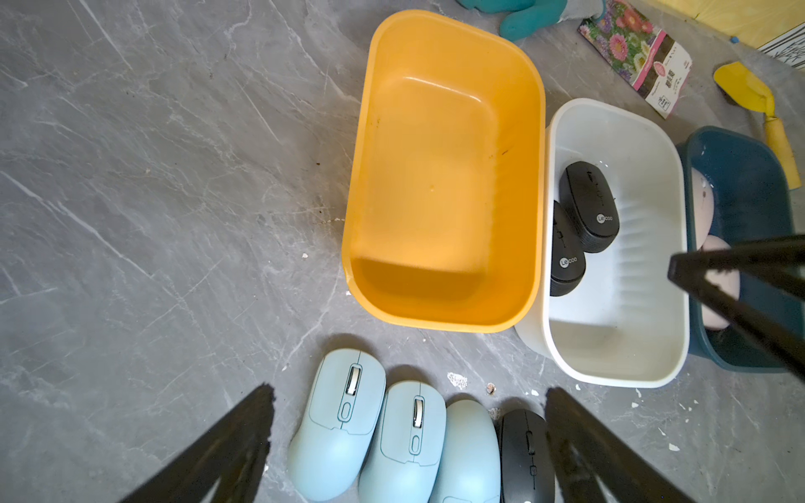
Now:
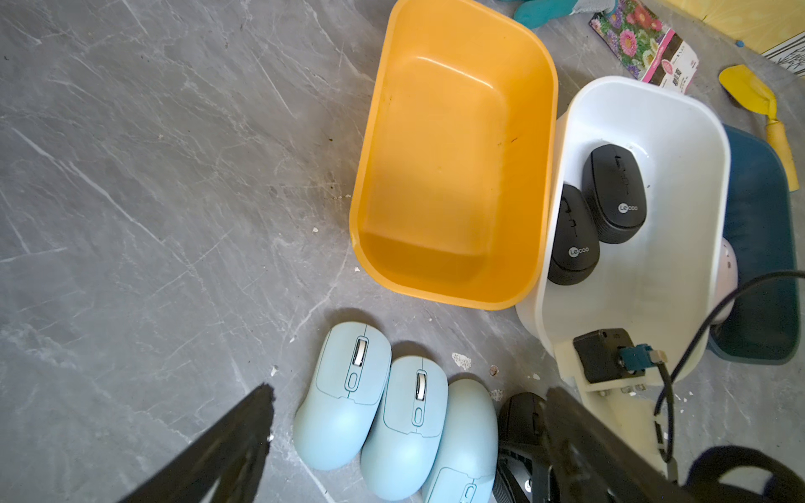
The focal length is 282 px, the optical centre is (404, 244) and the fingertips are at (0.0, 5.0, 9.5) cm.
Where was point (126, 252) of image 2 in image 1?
[116, 288]
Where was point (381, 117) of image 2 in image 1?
[369, 141]
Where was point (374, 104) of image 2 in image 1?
[361, 126]
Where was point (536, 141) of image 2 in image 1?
[525, 155]
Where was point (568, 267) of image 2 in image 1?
[560, 278]
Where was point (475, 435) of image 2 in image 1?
[476, 458]
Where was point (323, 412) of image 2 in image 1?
[317, 443]
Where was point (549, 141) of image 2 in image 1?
[539, 151]
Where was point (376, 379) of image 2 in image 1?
[370, 407]
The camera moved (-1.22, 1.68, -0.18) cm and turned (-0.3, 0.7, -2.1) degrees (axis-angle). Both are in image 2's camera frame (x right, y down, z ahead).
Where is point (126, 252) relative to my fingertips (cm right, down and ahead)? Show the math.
In image 1: (116, 288)
Lens distortion: small, but non-square pixels can throw off triangulation
Estimated depth ≈ 21.4 cm
Right of the camera = (x - centre x) · depth / focal length = (126 - 404) · 21.4 / 282 = -21.1 cm
Down from the camera = (y - centre y) · depth / focal length = (252 - 244) · 21.4 / 282 = 0.6 cm
Offset = (right, down, depth) - fingertips = (-21.1, 0.6, 21.4) - (0.0, 5.0, 9.5) = (-21.1, -4.4, 11.9) cm
Between the fingers? no
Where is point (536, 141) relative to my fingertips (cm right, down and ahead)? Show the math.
In image 1: (525, 155)
Lens distortion: small
Corrected for the turn = (525, 155) rotated by (0.3, -0.7, 2.1) degrees = (524, 158)
Disparity in y = 158 - 141 = 17 px
Pixels from centre = 158 - 244 = -86 px
Depth = (focal length · move down - pixels from centre · move ahead) / disparity = (282 · 1.68 - (-86) · (-0.18)) / 17 = (473.76 - 15.48) / 17 = 458.28 / 17 = 27.0 cm
Right of the camera ≈ 12.5 cm
Down from the camera ≈ -9.1 cm
Offset = (right, down, depth) - fingertips = (12.5, -9.1, 27.0) - (0.0, 5.0, 9.5) = (12.5, -14.1, 17.5) cm
Between the fingers? no
